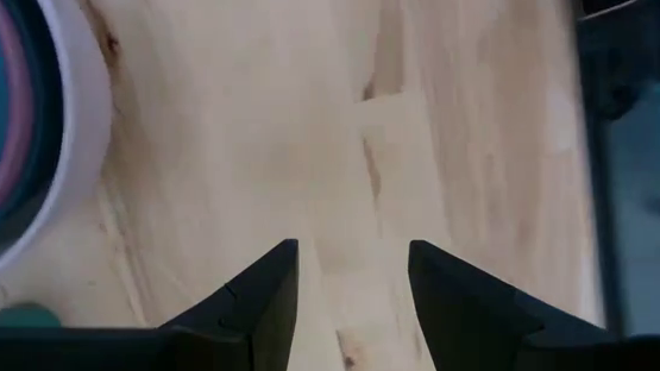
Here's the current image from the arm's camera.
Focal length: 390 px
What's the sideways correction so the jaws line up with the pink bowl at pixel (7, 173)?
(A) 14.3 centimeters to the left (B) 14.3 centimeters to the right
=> A
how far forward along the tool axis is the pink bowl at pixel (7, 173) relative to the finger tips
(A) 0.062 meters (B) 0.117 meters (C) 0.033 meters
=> A
